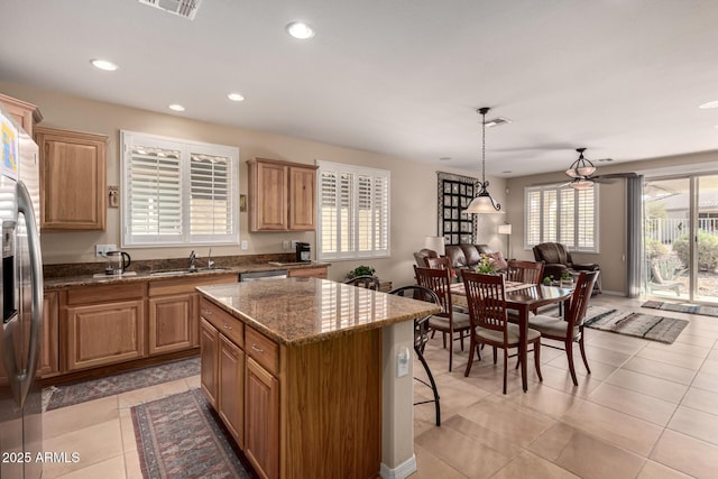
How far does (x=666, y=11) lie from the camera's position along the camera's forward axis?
2.14 meters

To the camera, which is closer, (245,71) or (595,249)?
(245,71)

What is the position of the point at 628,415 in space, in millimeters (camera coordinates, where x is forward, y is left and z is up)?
(2615, -2048, -1337)

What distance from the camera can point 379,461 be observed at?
1.94 metres

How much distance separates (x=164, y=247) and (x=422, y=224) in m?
4.68

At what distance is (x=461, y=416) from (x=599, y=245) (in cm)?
663

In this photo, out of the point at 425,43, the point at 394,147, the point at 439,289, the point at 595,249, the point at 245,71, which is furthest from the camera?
the point at 595,249

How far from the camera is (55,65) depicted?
113 inches

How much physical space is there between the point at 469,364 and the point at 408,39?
2.82m

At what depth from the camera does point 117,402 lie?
2.86 m

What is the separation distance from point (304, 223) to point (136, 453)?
10.4 feet

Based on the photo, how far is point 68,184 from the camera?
3291 millimetres

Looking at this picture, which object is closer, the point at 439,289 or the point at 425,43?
the point at 425,43

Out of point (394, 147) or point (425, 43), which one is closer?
point (425, 43)

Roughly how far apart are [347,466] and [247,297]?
3.84ft

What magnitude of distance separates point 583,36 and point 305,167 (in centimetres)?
341

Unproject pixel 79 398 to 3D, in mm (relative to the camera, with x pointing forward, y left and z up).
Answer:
(2902, 2358, -1342)

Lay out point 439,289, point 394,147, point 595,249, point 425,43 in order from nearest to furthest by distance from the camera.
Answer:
point 425,43 < point 439,289 < point 394,147 < point 595,249

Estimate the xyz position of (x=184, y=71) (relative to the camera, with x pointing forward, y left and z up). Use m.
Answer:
(2.97, 1.50, 1.45)

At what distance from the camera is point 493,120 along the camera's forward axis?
13.9 ft

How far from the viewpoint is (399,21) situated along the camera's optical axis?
7.41 feet

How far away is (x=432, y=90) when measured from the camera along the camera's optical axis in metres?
3.37

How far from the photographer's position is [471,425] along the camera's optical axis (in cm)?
248
